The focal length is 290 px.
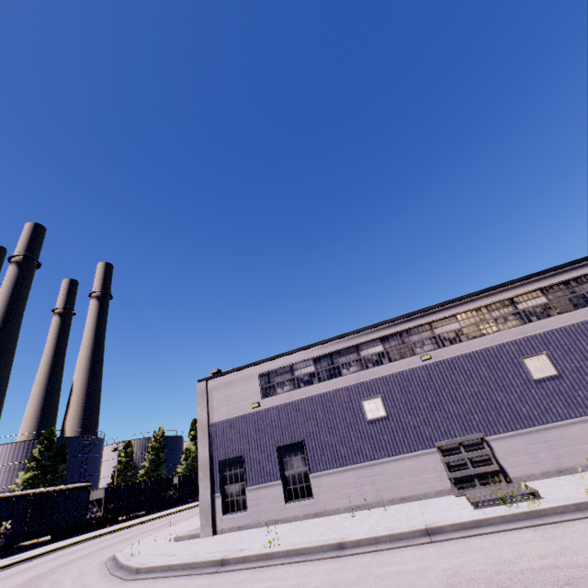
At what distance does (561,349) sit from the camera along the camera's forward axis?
41.6 ft

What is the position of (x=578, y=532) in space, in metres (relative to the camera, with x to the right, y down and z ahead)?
(6.51, 5.46, 6.73)

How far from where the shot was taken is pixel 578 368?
1223 centimetres

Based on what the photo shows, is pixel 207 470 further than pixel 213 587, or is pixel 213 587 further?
pixel 207 470

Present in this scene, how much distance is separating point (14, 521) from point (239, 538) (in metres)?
30.8

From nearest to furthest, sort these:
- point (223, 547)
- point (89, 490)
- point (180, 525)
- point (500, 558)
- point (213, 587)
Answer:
point (500, 558) → point (213, 587) → point (223, 547) → point (180, 525) → point (89, 490)

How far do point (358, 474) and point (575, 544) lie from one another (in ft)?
27.7

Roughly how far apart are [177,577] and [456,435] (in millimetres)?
11902

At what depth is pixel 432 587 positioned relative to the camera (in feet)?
18.8

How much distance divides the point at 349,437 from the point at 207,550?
740 centimetres

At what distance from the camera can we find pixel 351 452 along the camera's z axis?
13969 millimetres

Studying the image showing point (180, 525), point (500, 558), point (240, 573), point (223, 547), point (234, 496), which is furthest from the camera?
point (180, 525)

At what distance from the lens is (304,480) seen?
14.3m

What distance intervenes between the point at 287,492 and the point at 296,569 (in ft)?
20.8

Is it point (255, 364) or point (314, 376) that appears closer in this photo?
point (314, 376)

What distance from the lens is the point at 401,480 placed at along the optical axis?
12.8 meters

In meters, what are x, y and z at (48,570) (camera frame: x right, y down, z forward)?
(-14.34, 16.11, 17.16)

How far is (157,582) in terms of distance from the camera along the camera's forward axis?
394 inches

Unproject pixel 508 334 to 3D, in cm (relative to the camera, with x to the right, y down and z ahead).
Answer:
(994, 189, 1362)

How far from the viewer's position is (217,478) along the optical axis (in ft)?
51.7

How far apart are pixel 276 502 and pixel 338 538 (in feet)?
19.6

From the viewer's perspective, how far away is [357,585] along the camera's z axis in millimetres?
6512

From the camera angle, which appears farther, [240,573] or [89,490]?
[89,490]
